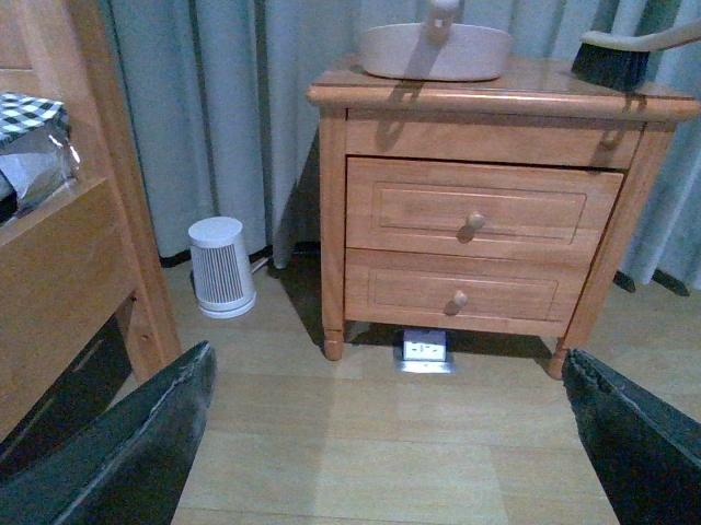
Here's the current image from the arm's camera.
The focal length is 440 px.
Q1. What is the distance between the camera and the point at (218,119)? Answer in millimetres. A rough figure will do.
A1. 895 mm

Q2. depth from camera for the point at (440,334)
Answer in millimetres. A rough figure will do.
A2. 877 mm

Q3. depth of the point at (184,383)
Answer in millimetres. A rough figure will do.
A3. 83 mm

Q4. Now determine: the point at (167,105) or the point at (521,489), which is farther from the camera?
A4. the point at (167,105)

Q5. Seen from the camera, which is farther off, the point at (279,303) or the point at (570,133)?
A5. the point at (279,303)

Q6. The point at (279,303) from the point at (218,119), distance? Answer in millimetres. A rough figure will do.
A6. 416 mm

